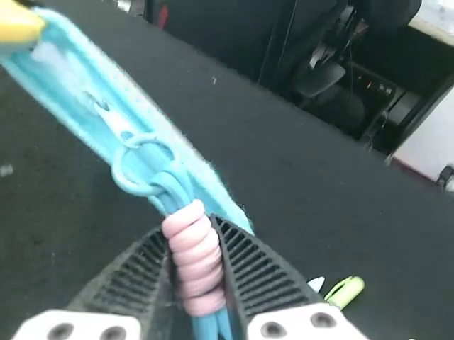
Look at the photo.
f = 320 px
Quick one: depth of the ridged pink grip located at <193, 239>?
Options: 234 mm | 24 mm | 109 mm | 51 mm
109 mm
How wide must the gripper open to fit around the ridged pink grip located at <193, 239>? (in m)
0.016 m.
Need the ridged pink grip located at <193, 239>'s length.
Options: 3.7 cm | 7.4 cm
3.7 cm
